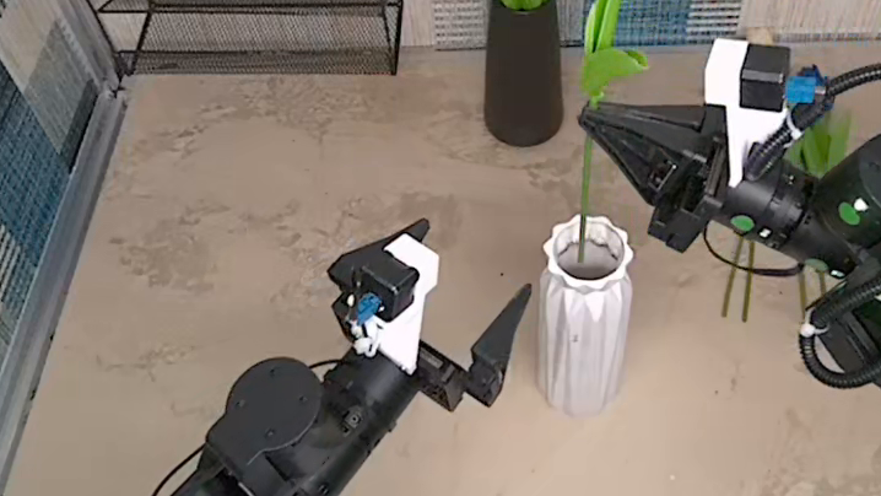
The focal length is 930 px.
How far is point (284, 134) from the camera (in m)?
1.163
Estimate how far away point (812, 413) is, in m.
0.932
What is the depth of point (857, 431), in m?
0.912
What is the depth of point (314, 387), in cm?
54.8
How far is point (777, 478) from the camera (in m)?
0.880
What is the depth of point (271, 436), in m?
0.530
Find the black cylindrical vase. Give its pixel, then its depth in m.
(523, 87), 1.124 m
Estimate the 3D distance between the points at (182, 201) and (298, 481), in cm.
59.3
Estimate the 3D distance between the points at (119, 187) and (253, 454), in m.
0.679
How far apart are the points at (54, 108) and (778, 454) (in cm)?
92.1
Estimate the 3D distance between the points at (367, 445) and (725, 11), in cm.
82.7
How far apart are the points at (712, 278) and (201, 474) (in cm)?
59.9
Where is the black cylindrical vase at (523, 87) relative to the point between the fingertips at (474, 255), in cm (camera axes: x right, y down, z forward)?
3.7, -15.2, 42.1
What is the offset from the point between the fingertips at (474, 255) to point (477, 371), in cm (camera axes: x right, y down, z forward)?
0.6, 7.2, -6.2
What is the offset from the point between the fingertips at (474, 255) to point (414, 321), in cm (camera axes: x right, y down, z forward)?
-3.3, 2.9, -10.6
